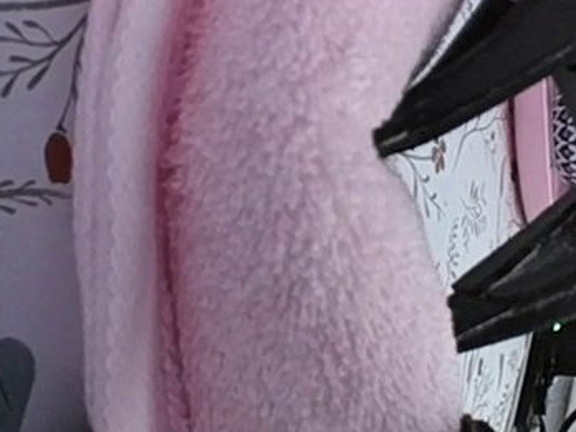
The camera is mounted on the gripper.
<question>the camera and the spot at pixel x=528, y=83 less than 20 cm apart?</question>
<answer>Yes.</answer>
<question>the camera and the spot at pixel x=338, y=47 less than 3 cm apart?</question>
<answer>No.</answer>
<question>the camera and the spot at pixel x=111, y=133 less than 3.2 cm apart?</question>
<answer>No.</answer>
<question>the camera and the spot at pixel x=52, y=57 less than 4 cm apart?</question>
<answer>No.</answer>
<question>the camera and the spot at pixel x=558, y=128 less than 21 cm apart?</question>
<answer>No.</answer>
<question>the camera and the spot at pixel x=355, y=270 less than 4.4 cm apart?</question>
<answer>No.</answer>
